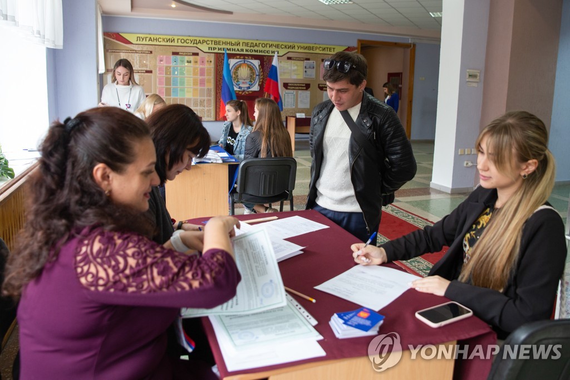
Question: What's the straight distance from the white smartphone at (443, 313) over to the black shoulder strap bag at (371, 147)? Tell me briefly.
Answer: About 1.20 meters.

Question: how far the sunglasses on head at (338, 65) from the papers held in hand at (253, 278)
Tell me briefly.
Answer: About 1.26 meters, straight-line.

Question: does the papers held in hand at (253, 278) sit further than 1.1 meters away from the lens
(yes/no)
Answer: yes

